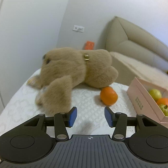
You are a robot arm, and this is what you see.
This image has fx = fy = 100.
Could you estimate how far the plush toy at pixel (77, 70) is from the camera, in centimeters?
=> about 20.7 cm
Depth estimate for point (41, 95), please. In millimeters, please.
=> about 170 mm
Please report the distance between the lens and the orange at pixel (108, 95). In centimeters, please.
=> about 22.7 cm
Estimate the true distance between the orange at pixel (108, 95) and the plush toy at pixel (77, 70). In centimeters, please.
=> about 9.7 cm
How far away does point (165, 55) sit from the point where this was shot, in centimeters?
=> about 133.5 cm
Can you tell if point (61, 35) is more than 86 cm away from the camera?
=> yes
